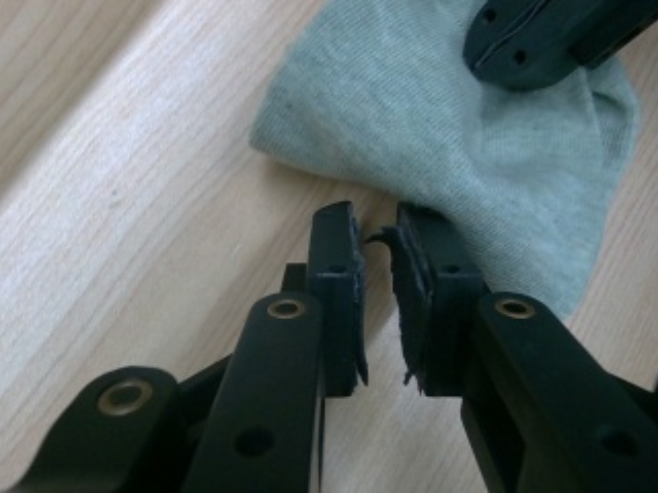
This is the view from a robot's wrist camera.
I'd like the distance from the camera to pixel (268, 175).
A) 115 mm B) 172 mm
A)
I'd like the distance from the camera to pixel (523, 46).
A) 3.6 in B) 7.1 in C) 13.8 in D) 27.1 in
A)
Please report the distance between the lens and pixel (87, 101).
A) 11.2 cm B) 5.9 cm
A)
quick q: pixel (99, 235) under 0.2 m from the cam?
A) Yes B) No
A)
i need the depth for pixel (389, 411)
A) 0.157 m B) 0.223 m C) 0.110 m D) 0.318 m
C)
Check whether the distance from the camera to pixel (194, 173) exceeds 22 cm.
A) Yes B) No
B)
